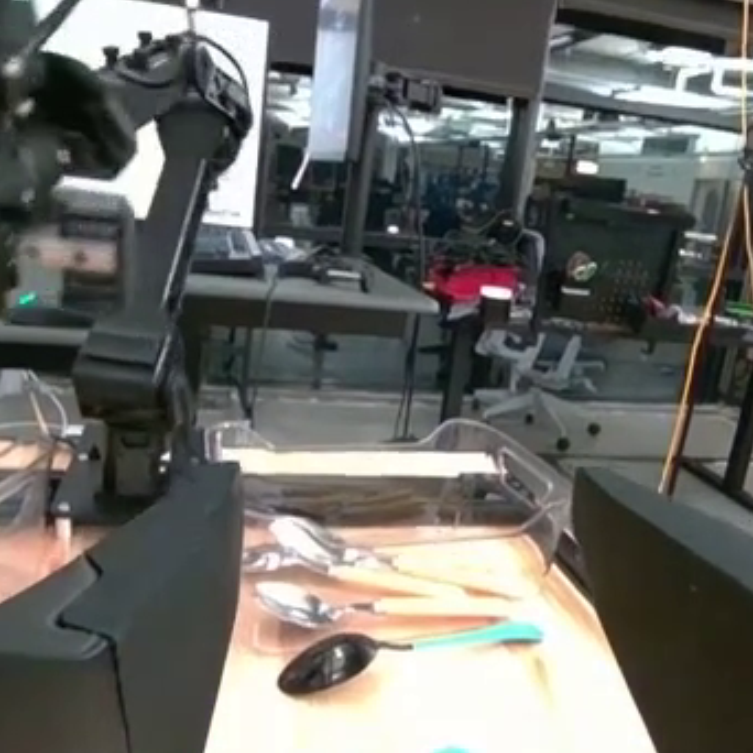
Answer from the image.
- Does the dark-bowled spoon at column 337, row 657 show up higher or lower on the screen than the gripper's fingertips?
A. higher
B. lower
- B.
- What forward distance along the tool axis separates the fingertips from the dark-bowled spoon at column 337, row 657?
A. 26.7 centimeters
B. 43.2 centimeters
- A.
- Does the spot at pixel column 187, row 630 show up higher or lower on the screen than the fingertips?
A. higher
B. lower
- B.
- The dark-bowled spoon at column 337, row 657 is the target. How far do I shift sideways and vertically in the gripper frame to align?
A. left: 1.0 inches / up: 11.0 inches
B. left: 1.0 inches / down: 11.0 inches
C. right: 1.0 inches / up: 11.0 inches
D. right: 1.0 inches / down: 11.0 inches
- B.
